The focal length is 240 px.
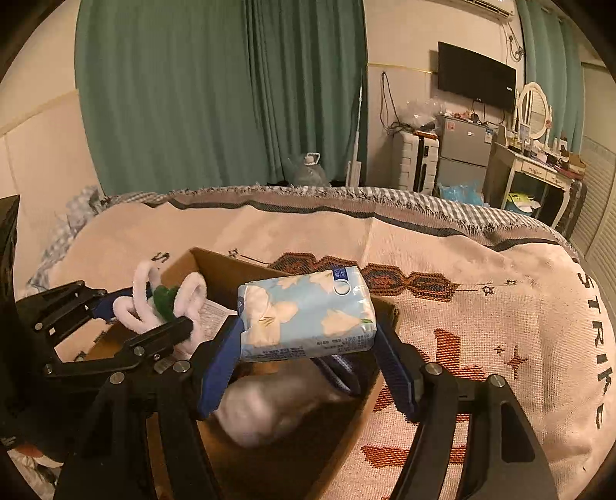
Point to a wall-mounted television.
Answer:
(476, 75)

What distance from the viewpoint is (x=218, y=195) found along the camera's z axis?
0.508 metres

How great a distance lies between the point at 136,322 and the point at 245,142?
71.51 inches

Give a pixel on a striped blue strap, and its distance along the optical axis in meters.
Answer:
(339, 369), 0.133 meters

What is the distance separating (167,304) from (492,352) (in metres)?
0.312

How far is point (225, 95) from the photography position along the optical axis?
1257mm

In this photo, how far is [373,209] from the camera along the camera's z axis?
0.418 m

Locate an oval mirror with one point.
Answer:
[533, 106]

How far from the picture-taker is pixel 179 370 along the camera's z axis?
6.8cm

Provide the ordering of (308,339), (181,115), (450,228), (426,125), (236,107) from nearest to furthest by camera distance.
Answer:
(308,339) → (450,228) → (181,115) → (426,125) → (236,107)

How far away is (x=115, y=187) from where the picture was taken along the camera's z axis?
726 mm

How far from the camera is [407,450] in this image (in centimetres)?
14.9

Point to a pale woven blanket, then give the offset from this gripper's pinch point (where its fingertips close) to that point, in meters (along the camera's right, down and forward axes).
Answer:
(481, 315), offset (0.200, 0.030, 0.084)

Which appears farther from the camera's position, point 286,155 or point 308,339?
point 286,155

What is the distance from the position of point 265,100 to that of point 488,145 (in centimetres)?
177.5

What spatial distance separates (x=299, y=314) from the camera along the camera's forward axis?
0.115m

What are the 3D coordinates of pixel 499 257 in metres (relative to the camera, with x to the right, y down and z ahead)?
(0.293, -0.001, 0.276)

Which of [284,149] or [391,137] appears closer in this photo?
[391,137]

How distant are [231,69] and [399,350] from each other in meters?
1.889

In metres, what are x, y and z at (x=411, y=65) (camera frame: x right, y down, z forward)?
(0.801, -1.476, 1.239)

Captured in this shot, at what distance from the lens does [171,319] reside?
0.464 ft
